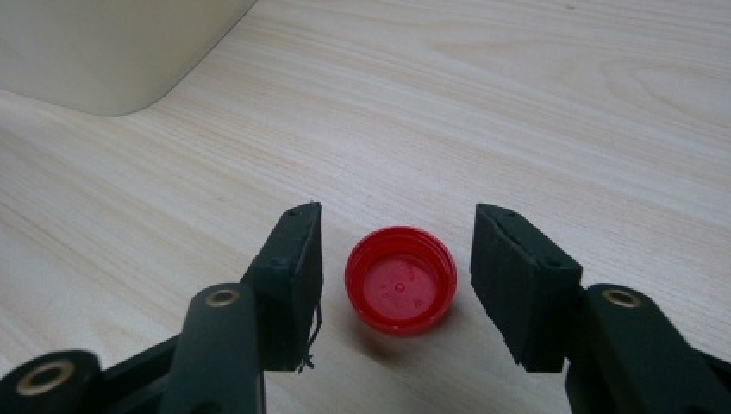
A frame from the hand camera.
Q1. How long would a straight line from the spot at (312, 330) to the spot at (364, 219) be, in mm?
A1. 41 mm

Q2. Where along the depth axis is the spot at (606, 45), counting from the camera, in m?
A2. 0.172 m

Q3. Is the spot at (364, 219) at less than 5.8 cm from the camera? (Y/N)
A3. N

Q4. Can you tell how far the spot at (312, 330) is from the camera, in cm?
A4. 11.2 cm

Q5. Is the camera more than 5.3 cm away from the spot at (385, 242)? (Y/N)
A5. Y

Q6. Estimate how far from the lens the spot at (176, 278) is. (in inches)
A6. 5.0 in

